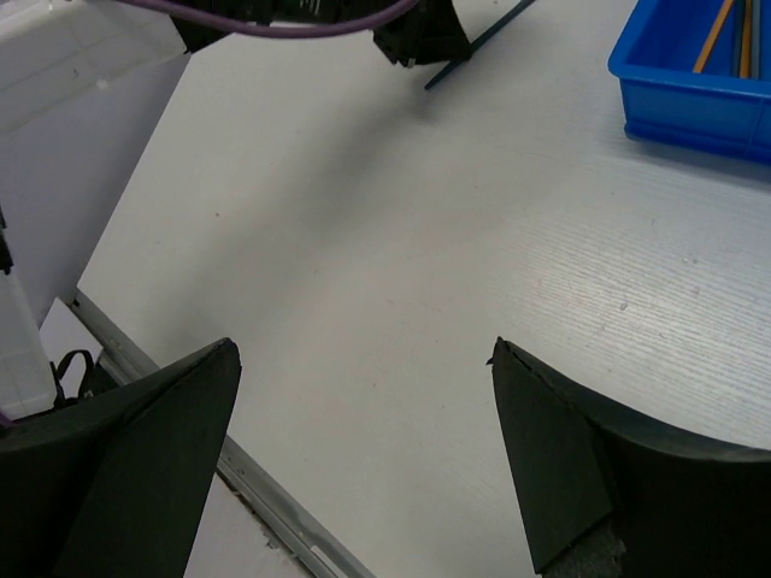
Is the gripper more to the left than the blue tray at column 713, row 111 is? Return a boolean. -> true
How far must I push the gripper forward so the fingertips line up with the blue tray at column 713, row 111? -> 203 millimeters more.
